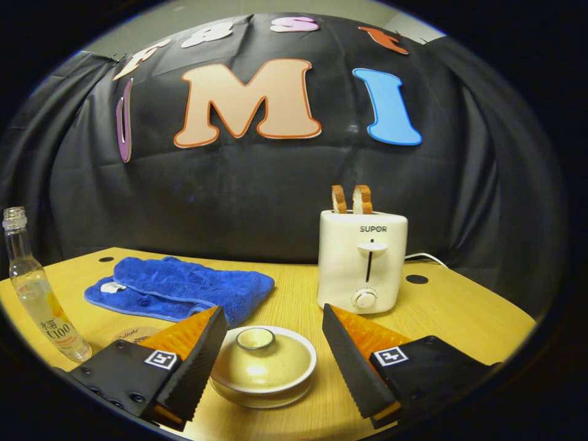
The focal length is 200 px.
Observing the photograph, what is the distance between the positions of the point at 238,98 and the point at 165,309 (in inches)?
22.02

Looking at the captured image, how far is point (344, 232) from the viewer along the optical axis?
9.86 inches

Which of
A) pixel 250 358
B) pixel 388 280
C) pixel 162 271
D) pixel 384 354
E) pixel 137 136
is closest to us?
pixel 384 354

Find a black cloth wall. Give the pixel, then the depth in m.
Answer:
(263, 184), 0.466 m

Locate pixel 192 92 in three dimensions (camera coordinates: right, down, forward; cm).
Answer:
(-28.0, -43.1, 39.0)

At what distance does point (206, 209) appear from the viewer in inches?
19.12

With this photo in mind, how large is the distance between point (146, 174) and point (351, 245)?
58.0cm

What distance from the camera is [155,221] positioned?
0.490m

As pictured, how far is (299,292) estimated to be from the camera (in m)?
0.362

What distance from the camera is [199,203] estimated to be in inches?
18.86

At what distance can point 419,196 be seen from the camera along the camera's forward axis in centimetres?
44.4

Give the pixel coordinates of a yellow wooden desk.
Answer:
(465, 318)

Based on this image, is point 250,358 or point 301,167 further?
point 301,167

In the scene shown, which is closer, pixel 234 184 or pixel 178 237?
pixel 234 184

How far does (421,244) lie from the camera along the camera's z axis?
0.474 meters

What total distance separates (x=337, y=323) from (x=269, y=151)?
43.7 cm

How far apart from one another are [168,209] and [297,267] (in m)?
0.419

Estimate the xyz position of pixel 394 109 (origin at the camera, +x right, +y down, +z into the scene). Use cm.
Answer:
(29.0, -34.9, 40.7)

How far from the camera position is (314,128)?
1.415 ft
